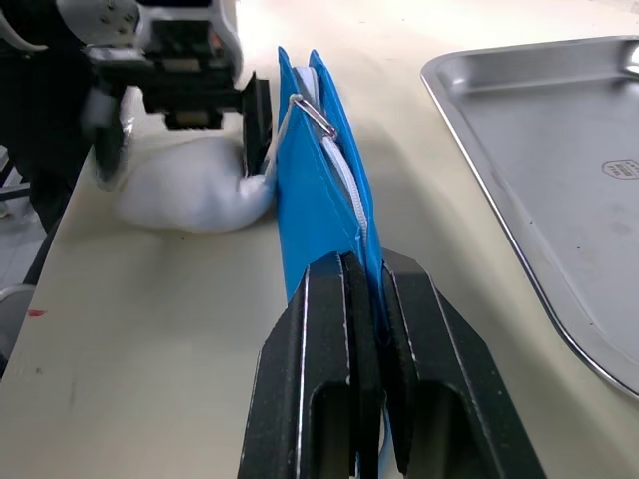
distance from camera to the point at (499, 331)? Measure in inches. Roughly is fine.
6 inches
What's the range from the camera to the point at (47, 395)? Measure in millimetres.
153 millimetres
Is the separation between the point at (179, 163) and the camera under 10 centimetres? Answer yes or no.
No
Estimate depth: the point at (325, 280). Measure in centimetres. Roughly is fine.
7 centimetres
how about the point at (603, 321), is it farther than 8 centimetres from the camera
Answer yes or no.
Yes
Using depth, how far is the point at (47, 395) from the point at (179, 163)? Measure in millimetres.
117 millimetres
